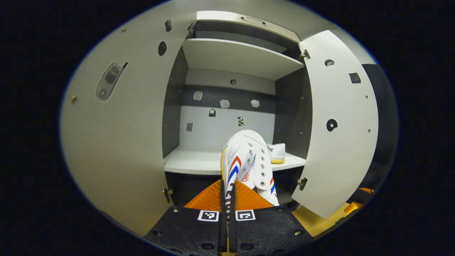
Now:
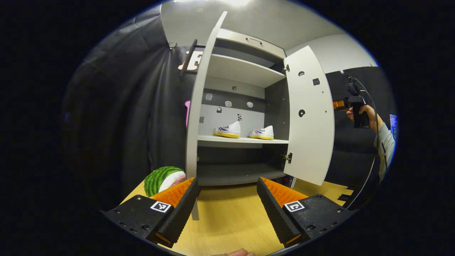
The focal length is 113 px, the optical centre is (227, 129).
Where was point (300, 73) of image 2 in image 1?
[327, 62]
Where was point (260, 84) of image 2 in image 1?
[269, 76]
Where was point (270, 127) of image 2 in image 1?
[281, 145]
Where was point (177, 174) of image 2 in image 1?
hidden
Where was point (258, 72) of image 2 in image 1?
[265, 57]
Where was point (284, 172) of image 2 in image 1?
[292, 197]
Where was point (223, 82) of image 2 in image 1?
[217, 74]
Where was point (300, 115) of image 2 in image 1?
[330, 128]
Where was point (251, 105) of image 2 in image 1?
[256, 104]
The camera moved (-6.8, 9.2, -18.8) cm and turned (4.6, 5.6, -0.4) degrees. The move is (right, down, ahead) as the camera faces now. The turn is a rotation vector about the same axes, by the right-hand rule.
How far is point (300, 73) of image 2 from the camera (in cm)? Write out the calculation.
In image 1: (327, 62)
Lens distortion: too large to triangulate
Depth ≈ 44.5 cm
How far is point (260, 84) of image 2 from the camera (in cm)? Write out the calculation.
In image 1: (269, 76)
Lens distortion: too large to triangulate
Depth ≈ 74.0 cm
